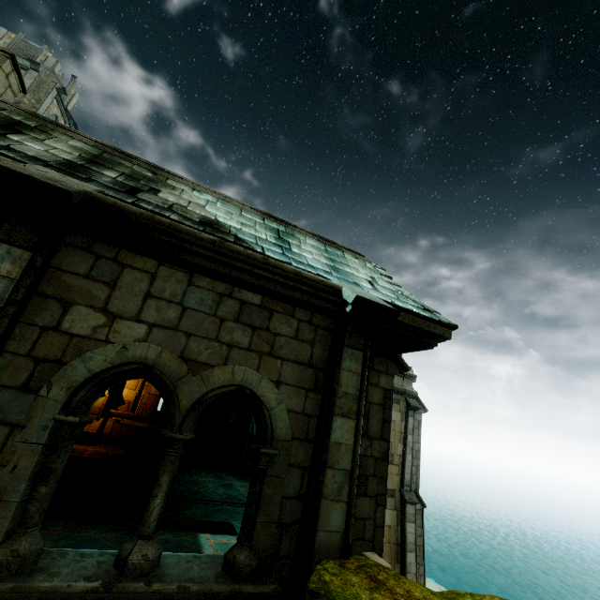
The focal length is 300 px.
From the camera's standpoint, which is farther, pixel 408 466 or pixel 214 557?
pixel 408 466

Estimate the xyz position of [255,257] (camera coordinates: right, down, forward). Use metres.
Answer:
(-0.56, -0.54, 3.77)

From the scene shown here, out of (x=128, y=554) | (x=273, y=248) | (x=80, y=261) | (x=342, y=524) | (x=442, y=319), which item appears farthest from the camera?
(x=442, y=319)

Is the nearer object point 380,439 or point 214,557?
point 214,557

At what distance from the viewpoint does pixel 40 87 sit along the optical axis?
26438 millimetres

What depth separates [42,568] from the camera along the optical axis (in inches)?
102

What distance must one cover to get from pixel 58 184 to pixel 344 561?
4.90 meters

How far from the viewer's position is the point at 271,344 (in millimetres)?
3830

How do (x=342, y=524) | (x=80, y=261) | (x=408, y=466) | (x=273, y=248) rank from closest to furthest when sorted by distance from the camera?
1. (x=80, y=261)
2. (x=342, y=524)
3. (x=273, y=248)
4. (x=408, y=466)

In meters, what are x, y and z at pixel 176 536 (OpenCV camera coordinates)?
(-2.38, 4.57, 5.79)

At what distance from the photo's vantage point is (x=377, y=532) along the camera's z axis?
5848 millimetres

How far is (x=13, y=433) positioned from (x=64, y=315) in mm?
1103

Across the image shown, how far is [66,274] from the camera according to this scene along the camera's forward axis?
3.12m

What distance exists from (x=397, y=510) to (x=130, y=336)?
57.6 feet

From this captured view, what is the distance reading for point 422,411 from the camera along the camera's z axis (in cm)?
1791

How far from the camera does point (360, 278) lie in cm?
539

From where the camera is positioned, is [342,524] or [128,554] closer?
[128,554]

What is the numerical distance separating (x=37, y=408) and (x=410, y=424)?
17935 millimetres

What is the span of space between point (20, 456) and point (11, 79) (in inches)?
244

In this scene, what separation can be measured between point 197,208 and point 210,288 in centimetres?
168

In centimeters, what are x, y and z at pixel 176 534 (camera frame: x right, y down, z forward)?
(-241, 459, 586)

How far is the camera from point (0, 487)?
254 centimetres

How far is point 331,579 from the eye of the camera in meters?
2.84
